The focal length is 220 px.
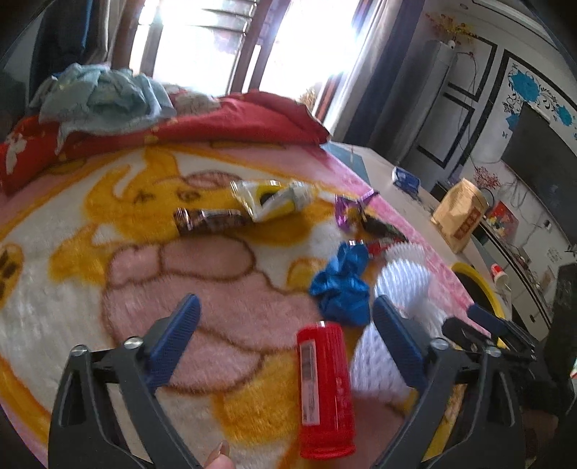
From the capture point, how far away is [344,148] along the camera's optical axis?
1174mm

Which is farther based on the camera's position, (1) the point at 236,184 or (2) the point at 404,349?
(1) the point at 236,184

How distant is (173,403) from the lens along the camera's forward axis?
94 millimetres

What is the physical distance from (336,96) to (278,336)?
2010 millimetres

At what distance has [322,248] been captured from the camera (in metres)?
0.246

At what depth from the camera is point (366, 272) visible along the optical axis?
0.238m

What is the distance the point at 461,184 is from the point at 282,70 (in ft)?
7.323

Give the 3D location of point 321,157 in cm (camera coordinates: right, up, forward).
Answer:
(7.8, 17.9, 47.4)

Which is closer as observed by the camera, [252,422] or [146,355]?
[146,355]

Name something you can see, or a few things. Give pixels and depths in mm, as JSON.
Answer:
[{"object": "red tube", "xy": [325, 390], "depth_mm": 109}, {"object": "blue bag", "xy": [343, 285], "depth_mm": 178}]

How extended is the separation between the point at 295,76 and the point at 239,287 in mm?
2714

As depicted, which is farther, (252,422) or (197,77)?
(197,77)

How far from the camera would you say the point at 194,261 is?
0.591 feet

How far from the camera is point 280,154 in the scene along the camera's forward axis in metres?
0.416

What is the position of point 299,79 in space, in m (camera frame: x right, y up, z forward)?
(0.151, 1.874, 2.153)

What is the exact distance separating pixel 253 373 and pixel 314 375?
0.136 feet

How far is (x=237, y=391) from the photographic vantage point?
116 millimetres

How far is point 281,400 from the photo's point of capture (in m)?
0.119
